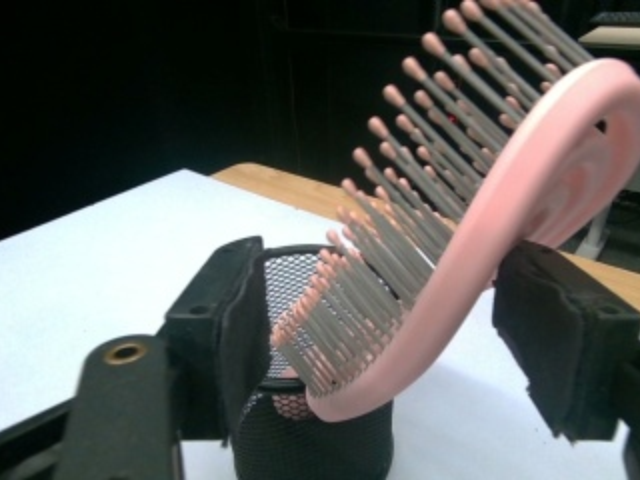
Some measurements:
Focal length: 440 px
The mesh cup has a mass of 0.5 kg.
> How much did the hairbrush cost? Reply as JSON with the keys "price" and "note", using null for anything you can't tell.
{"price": null, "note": "The price can't be told from the photo."}
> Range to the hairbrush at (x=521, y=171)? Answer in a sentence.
Along the camera's viewing axis, the hairbrush at (x=521, y=171) is 0.069 m out.
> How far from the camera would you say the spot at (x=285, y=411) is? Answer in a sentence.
From the viewpoint of this photo, the spot at (x=285, y=411) is 0.161 m away.
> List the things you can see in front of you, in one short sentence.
I can see a pink hairbrush, a black mesh cup, a white tabletop with a wooden surface behind it, and two black gripper fingers.
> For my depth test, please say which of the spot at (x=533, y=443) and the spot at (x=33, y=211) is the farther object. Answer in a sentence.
Seen from the camera, of the spot at (x=533, y=443) and the spot at (x=33, y=211) the further one is the spot at (x=33, y=211).
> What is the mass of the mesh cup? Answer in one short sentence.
The mesh cup has a mass of 0.5 kg.
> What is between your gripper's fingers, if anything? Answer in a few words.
A pink hairbrush.
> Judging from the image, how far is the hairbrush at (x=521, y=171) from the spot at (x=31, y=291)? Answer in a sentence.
The actual distance between the hairbrush at (x=521, y=171) and the spot at (x=31, y=291) is close to 0.405 m.
